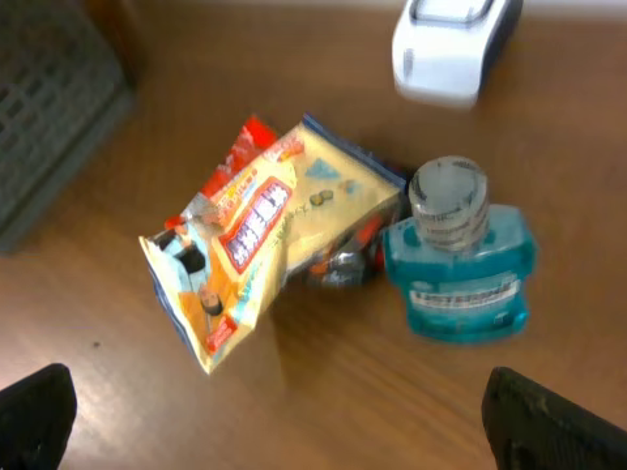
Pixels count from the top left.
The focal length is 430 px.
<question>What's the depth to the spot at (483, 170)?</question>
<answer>approx. 0.384 m</answer>
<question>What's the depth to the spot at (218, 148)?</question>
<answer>approx. 0.520 m</answer>
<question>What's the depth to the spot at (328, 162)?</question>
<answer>approx. 0.365 m</answer>
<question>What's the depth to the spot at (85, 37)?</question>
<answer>approx. 0.533 m</answer>
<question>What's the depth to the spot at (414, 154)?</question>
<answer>approx. 0.417 m</answer>
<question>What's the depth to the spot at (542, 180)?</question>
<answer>approx. 0.362 m</answer>
